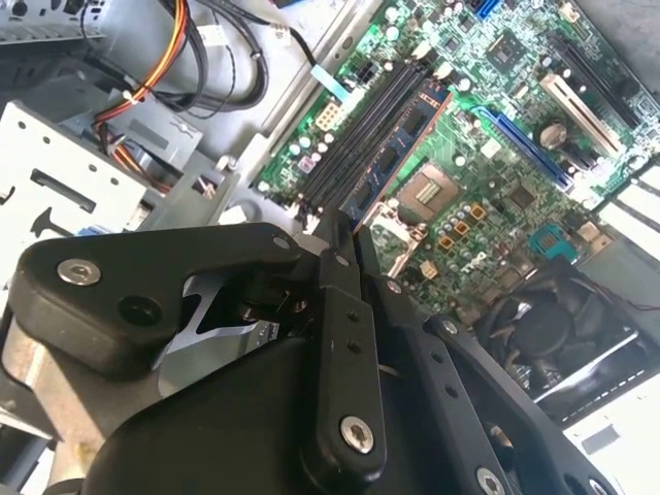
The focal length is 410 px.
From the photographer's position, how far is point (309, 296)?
0.104 meters

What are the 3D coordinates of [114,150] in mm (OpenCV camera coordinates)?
(-156, -71, 295)

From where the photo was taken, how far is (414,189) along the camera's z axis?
0.337 metres

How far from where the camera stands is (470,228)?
0.358 m

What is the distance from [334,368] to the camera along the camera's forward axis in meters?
0.072

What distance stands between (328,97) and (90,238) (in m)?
0.252

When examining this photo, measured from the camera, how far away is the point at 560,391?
0.854 ft

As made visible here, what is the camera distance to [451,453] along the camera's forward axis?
0.215 feet

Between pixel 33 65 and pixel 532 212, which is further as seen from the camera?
pixel 532 212

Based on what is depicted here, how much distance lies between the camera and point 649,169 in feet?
1.085

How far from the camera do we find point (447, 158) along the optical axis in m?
0.327

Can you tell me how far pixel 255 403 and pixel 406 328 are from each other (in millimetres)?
42

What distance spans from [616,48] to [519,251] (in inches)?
6.64

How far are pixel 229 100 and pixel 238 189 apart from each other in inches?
2.82

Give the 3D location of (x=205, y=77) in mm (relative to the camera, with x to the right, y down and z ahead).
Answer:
(-86, -117, 281)

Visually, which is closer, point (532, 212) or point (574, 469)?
point (574, 469)

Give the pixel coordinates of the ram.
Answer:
(401, 145)

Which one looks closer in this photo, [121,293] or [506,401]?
[121,293]
